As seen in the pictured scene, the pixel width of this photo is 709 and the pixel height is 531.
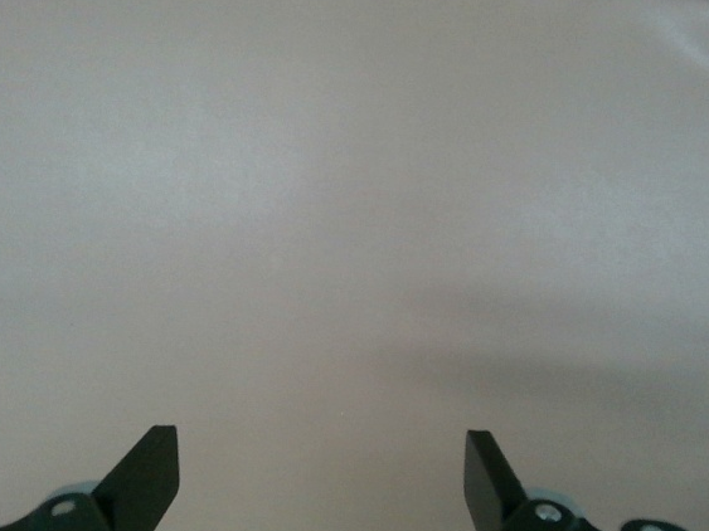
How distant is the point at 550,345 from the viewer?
23.98 inches

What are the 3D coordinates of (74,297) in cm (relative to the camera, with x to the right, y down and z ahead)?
(-34.5, 4.0, 59.7)

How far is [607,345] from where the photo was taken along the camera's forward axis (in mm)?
610

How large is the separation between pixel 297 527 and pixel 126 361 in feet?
0.99

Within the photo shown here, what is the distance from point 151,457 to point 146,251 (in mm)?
511

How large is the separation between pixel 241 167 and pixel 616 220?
465 millimetres

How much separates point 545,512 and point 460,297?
508 mm

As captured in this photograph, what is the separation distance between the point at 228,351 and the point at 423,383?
0.809 ft

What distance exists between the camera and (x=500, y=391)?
61.1cm

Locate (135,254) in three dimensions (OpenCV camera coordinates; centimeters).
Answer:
(-26.8, -1.3, 59.5)

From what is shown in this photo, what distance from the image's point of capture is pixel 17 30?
57.7 centimetres

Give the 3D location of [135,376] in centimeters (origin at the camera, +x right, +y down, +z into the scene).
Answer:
(-27.4, 13.9, 60.4)

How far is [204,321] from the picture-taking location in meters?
0.60

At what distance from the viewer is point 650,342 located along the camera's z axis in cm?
61.0

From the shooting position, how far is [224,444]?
0.61m

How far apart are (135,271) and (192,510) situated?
0.31m

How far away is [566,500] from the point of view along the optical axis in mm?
618

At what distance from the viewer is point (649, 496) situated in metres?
0.62
